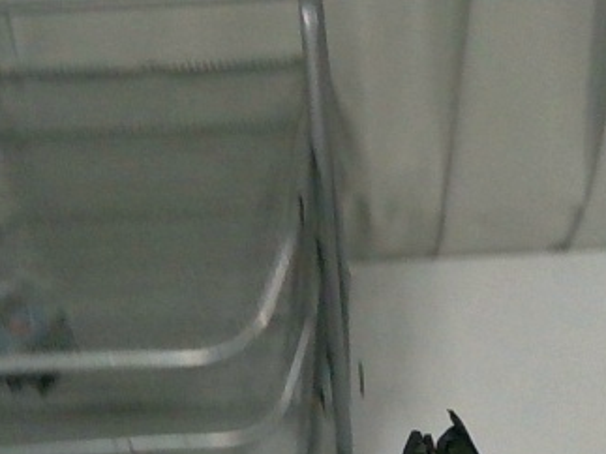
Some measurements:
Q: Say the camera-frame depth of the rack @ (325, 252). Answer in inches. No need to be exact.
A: Around 15 inches.
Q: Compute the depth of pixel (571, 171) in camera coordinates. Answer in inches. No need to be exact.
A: 24 inches from the camera.
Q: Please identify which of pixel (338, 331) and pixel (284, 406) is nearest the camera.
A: Pixel (284, 406) is closest.
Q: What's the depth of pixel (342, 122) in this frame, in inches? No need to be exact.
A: About 24 inches from the camera.
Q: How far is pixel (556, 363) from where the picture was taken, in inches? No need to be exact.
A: Pixel (556, 363) sits about 21 inches away.
